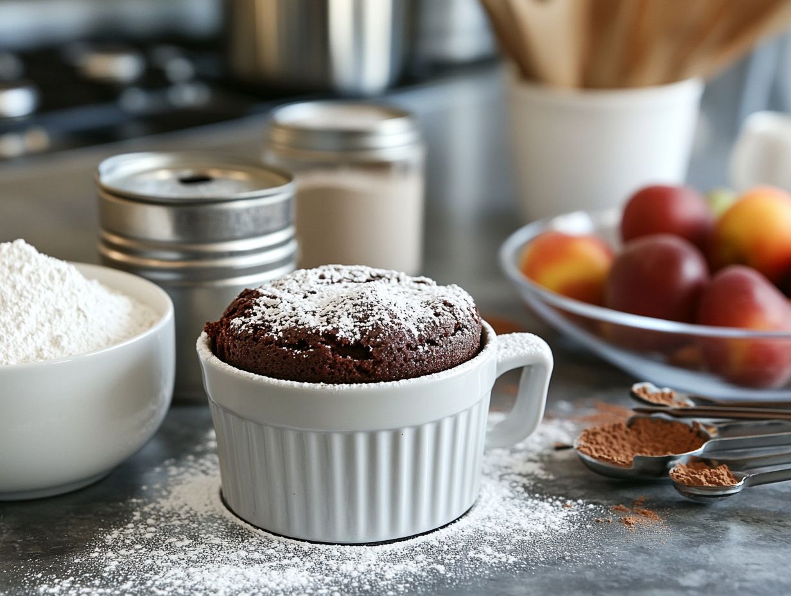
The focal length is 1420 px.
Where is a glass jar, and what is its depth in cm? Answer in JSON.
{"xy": [352, 182], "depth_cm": 72.8}
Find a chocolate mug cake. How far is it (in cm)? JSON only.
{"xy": [347, 327], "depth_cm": 51.4}
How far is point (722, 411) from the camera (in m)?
0.57
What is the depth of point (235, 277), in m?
0.60
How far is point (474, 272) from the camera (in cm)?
78.8
